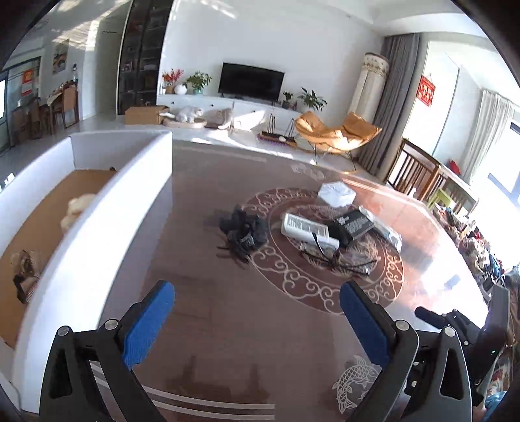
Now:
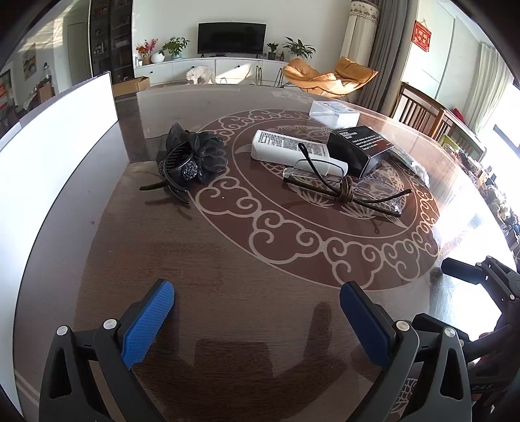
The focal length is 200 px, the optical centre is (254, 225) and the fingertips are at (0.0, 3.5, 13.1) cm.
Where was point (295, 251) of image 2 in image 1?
[305, 293]
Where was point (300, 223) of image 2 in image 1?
[308, 278]
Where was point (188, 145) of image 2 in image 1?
[250, 227]
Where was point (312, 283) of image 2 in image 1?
[314, 309]
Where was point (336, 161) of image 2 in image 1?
[332, 239]
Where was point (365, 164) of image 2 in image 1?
[351, 241]
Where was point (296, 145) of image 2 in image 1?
[309, 227]
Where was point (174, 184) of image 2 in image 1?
[242, 249]
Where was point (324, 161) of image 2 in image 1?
[324, 242]
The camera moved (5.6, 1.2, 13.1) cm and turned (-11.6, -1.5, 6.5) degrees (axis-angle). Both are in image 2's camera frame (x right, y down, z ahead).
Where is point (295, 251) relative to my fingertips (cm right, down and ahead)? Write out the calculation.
Match in image 1: (305, 293)
Lens distortion: too large to triangulate
Depth by eye ~ 14.2 cm
Right of the camera = (x - centre x) * depth / focal length = (295 - 254) * 14.2 / 200 = 2.9 cm
Down from the camera = (y - centre y) * depth / focal length = (251 - 225) * 14.2 / 200 = 1.8 cm
From the fingertips = (right, down, depth) - fingertips = (2.9, 1.8, 14.2) - (0.0, 3.5, 13.1) = (2.9, -1.7, 1.1) cm
If I closed now, would that point be between the fingertips? maybe
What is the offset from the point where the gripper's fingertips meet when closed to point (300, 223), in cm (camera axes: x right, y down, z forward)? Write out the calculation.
Match in image 1: (308, 278)
Lens distortion: too large to triangulate
Depth by eye ~ 15.9 cm
Right of the camera = (x - centre x) * depth / focal length = (300 - 254) * 15.9 / 200 = 3.7 cm
Down from the camera = (y - centre y) * depth / focal length = (223 - 225) * 15.9 / 200 = -0.2 cm
From the fingertips = (right, down, depth) - fingertips = (3.7, -0.2, 15.9) - (0.0, 3.5, 13.1) = (3.7, -3.7, 2.8) cm
If I closed now, would that point be between the fingertips? no
